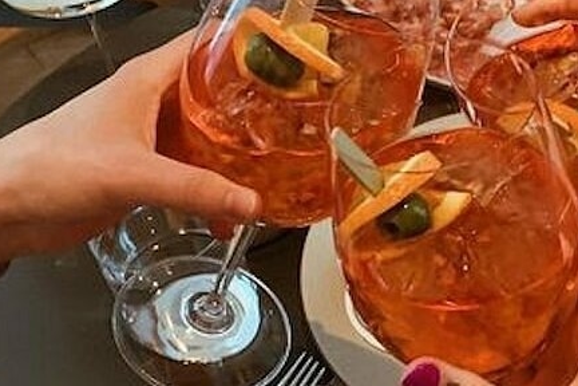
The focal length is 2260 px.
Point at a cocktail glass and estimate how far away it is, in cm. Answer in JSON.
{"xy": [459, 241], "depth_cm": 97.0}
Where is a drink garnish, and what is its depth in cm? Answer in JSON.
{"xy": [396, 193], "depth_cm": 94.8}
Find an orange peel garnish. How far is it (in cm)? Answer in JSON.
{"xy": [282, 40], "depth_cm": 101.2}
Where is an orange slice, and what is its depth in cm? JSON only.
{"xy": [566, 122], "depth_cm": 101.7}
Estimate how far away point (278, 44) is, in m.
1.013
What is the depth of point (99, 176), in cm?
106.9
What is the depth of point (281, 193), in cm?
104.4
